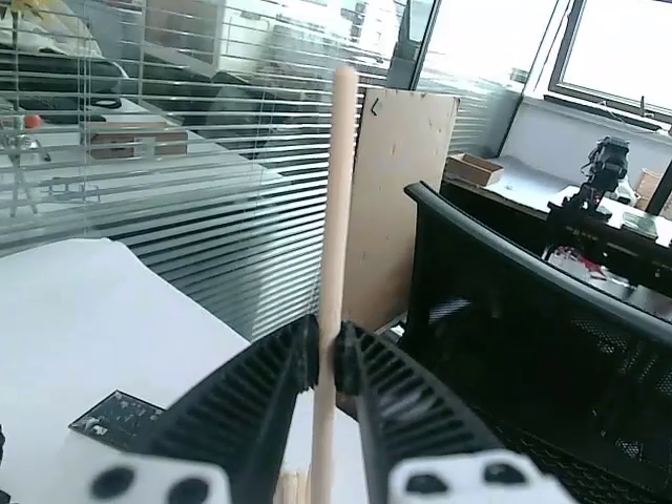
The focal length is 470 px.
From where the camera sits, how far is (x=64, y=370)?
0.460 meters

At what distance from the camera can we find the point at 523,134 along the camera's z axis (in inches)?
90.41

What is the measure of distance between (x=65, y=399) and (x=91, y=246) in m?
0.290

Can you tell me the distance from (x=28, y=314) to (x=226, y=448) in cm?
53.8

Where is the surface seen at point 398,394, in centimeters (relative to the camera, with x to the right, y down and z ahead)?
(1.1, 3.0, 10.0)

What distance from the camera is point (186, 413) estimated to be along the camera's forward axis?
0.092 metres

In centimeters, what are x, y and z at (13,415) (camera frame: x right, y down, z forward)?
(-28.3, 13.9, 40.1)

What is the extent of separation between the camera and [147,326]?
546mm

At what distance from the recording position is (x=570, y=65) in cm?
221.7

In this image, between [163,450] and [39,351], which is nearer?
[163,450]

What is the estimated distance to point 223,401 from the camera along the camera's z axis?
0.313ft

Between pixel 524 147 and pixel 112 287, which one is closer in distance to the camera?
pixel 112 287

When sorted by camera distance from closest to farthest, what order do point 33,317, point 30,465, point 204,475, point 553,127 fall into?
1. point 204,475
2. point 30,465
3. point 33,317
4. point 553,127

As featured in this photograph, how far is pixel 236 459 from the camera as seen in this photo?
83 mm

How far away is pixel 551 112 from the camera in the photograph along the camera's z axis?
2222mm

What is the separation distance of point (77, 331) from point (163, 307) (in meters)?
0.098

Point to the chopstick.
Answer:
(338, 189)

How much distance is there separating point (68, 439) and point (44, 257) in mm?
306
